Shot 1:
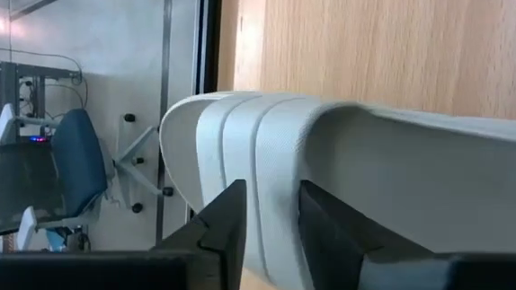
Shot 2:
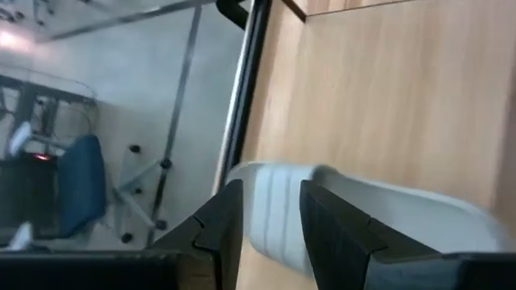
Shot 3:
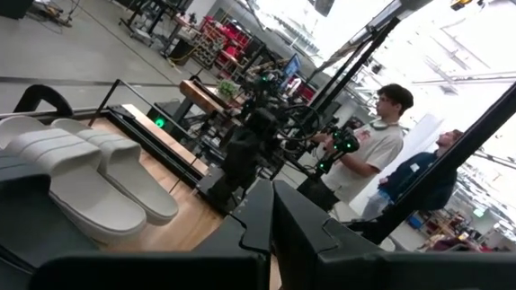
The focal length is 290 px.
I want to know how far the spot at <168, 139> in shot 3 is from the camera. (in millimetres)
~891 millimetres.
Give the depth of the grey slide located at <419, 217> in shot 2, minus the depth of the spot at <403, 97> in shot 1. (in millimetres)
62 millimetres.
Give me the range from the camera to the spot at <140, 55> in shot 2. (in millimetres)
~2311 millimetres.
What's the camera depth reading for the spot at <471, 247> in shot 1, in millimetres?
~152 millimetres.
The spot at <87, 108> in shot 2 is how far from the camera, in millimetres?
~2749 millimetres.
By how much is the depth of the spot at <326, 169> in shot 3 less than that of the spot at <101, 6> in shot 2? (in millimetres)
968 millimetres.
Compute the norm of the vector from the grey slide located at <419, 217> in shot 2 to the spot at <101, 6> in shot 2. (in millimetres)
~3518 millimetres.
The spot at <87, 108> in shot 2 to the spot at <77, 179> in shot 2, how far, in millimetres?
~1404 millimetres.
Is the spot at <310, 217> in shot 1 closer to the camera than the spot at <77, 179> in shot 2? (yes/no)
Yes.
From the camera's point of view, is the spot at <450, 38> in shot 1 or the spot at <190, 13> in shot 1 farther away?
The spot at <190, 13> in shot 1.
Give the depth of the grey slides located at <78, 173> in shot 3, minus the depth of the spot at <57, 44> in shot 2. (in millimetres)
-3102 millimetres.
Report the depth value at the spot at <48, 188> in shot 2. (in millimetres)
~1767 millimetres.
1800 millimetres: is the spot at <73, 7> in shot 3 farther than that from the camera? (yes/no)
Yes.
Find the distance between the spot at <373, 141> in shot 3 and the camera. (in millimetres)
~1858 millimetres.
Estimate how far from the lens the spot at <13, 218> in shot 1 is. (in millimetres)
~1692 millimetres.
